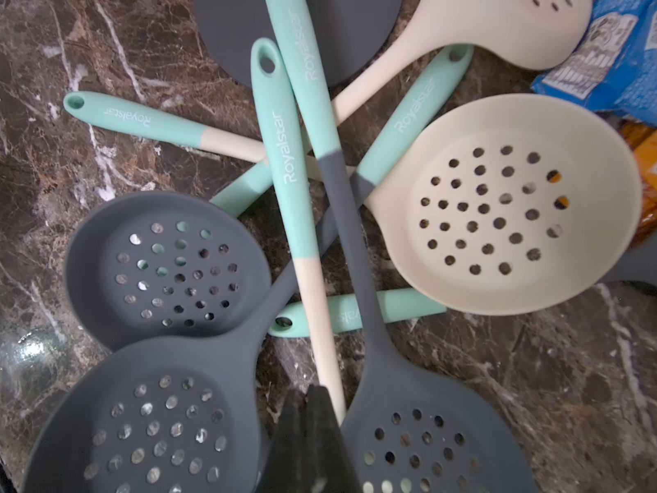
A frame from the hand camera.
Point (329,454) appears at a camera distance of 0.065 m.
distance from point (610,244) to point (276,337) is roughly 0.168 m
Of the pair point (348,250) and point (502,362), the one farther out is point (502,362).
The estimated depth of point (610,244) from the camera is 0.120 m.
